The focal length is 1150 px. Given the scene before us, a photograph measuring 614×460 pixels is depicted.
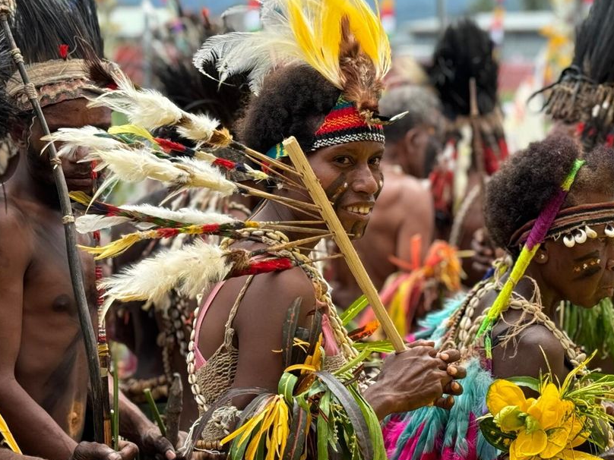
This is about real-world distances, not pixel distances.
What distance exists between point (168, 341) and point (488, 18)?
27164 millimetres

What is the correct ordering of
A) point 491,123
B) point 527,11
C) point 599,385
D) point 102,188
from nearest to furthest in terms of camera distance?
point 102,188 < point 599,385 < point 491,123 < point 527,11

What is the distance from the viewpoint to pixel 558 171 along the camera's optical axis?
3776 mm

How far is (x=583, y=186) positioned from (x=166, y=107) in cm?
154

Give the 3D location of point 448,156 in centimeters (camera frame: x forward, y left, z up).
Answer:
(918, -113, 59)

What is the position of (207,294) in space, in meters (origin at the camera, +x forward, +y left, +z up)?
(3.33, 0.29, -0.19)

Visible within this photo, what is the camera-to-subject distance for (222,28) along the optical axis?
19.0 feet

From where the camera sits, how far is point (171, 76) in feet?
19.0

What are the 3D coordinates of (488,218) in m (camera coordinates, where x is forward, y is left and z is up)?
(3.99, -0.63, 0.04)

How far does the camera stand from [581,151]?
3946 mm

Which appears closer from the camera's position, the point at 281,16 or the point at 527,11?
the point at 281,16

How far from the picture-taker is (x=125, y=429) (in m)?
4.00

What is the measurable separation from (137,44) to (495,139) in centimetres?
757

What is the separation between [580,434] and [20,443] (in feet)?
5.62

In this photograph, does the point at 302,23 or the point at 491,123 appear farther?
the point at 491,123

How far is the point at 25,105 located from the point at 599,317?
2.50m

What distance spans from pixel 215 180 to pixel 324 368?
0.61m

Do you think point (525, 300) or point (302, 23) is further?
point (525, 300)

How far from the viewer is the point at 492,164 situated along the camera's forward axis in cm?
877

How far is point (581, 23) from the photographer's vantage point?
5.87 metres

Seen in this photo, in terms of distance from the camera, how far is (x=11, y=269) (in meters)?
3.65

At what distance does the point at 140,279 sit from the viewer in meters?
2.85

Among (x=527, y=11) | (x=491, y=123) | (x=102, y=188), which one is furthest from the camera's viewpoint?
(x=527, y=11)
